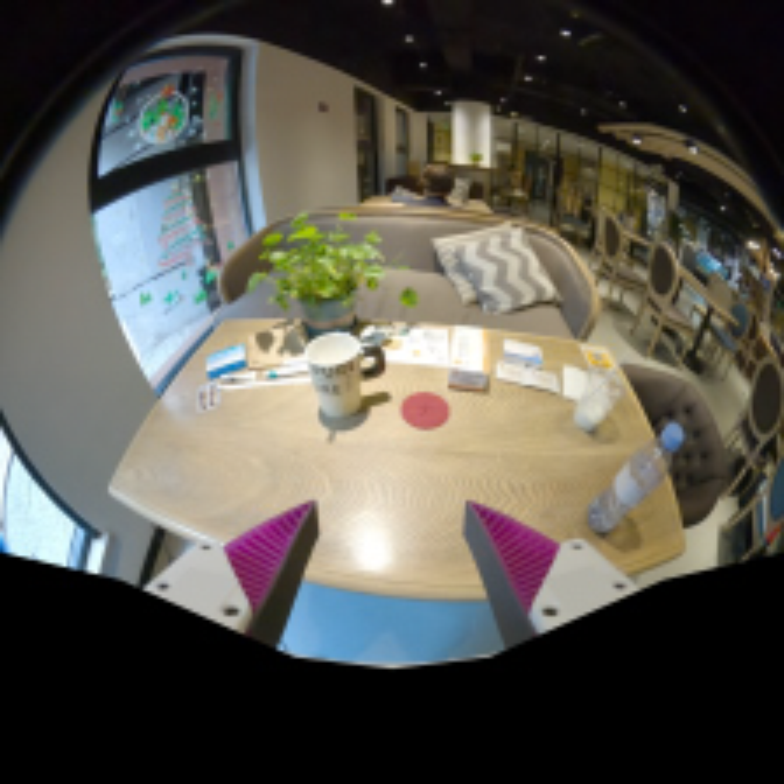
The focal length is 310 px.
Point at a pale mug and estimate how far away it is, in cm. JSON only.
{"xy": [337, 372], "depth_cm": 47.0}
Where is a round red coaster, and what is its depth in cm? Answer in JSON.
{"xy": [425, 411], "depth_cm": 55.9}
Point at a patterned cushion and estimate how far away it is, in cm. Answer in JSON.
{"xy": [495, 264], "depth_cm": 124.2}
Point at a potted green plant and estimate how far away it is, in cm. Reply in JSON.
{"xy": [323, 271], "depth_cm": 59.8}
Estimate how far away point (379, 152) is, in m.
3.472
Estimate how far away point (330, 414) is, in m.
0.543
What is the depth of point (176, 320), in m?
1.231
